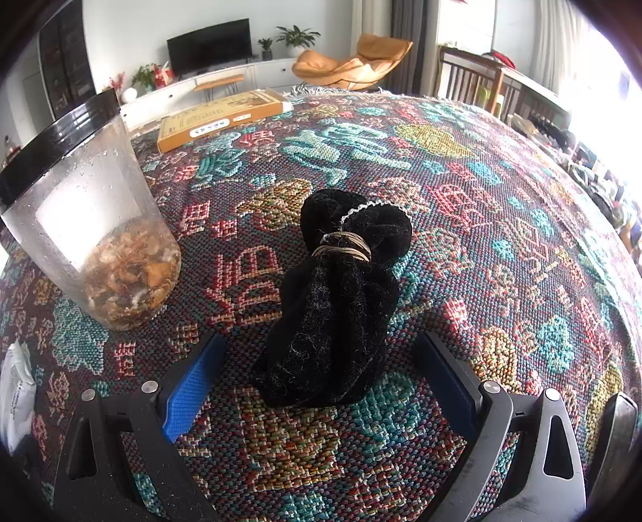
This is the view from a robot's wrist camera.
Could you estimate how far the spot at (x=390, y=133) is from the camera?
25.5cm
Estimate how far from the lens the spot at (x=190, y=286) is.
13.2cm
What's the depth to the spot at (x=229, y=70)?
173.1cm
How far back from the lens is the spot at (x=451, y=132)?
27.6cm
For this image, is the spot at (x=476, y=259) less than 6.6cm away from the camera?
Nope
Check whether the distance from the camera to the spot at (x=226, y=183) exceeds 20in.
Nope
